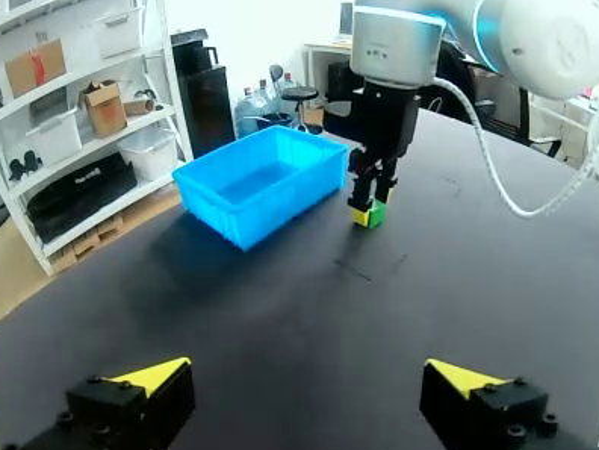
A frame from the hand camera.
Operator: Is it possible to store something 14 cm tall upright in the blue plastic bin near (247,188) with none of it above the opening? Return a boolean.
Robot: False
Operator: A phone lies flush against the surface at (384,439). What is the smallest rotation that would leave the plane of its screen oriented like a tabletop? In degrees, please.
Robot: Around 0 degrees
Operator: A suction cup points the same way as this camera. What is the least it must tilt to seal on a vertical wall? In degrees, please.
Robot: Around 37 degrees
